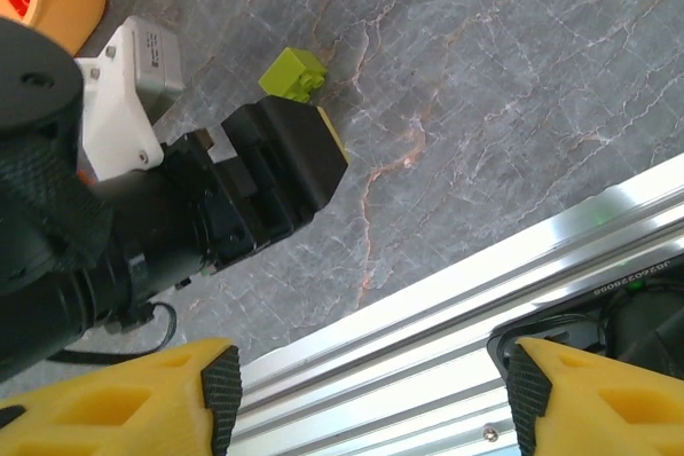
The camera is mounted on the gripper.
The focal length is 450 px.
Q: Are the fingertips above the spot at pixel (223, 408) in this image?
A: Yes.
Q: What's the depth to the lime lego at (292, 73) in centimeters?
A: It's about 28.2 centimeters away.
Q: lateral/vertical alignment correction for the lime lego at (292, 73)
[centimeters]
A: Slide 5.0 centimeters left and 1.4 centimeters up.
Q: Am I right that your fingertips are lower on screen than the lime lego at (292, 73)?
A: Yes.
